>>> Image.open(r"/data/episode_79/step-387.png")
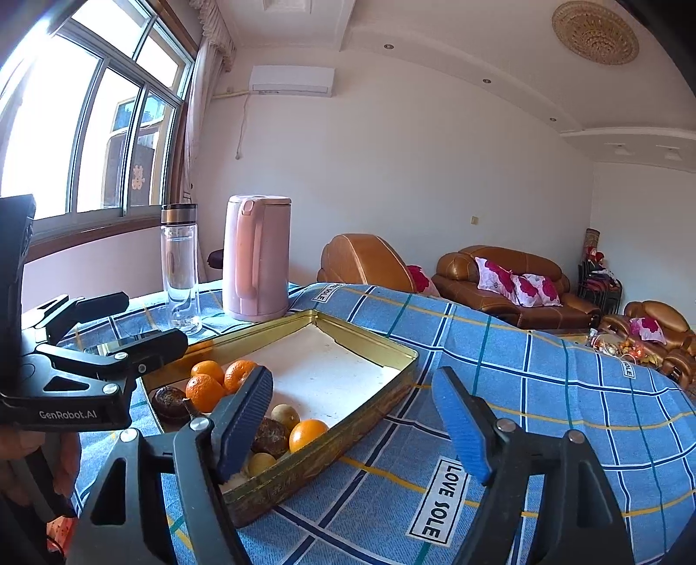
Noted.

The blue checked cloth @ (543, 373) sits 318 mm from the camera.
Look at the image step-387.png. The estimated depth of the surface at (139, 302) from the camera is 402 mm.
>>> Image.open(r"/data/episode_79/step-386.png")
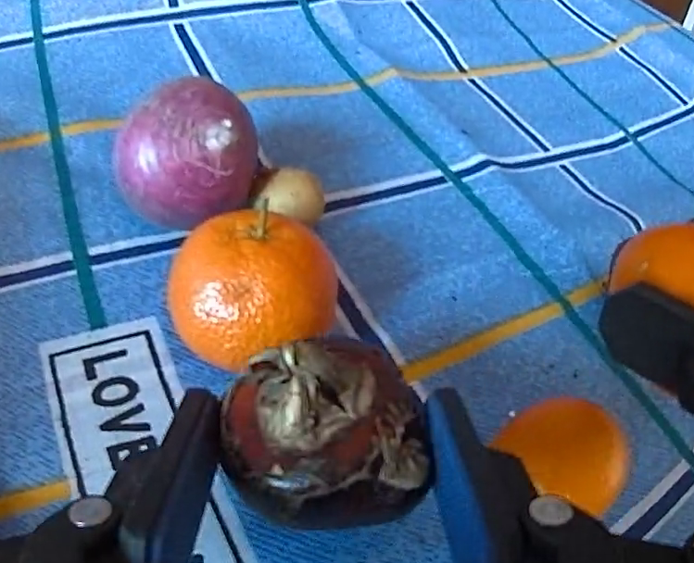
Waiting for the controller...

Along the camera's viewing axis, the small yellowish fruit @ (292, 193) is 188 mm out.
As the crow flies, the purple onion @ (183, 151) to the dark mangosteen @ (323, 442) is 101 mm.
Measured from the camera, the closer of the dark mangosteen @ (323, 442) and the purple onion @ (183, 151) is the dark mangosteen.
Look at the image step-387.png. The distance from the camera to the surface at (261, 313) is 473 mm.
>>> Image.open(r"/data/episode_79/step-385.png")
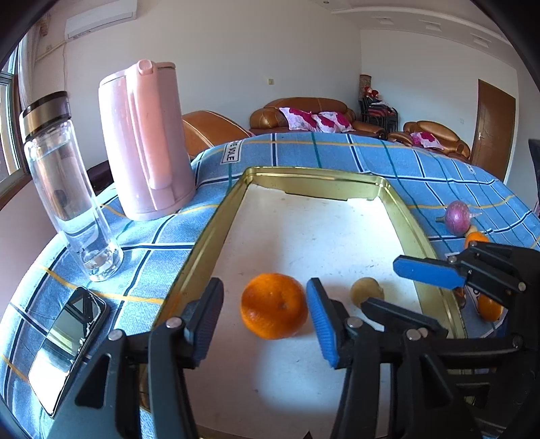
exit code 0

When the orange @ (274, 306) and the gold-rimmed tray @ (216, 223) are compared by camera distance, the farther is the gold-rimmed tray.
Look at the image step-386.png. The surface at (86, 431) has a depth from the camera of 133 mm.
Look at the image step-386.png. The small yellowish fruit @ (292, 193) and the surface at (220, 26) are 156 mm apart.
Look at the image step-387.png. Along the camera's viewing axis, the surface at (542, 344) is 350 mm out.
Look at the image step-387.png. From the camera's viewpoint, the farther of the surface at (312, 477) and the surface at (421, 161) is the surface at (421, 161).
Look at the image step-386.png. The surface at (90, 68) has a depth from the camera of 243 mm.
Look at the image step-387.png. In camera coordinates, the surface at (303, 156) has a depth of 2201 mm.
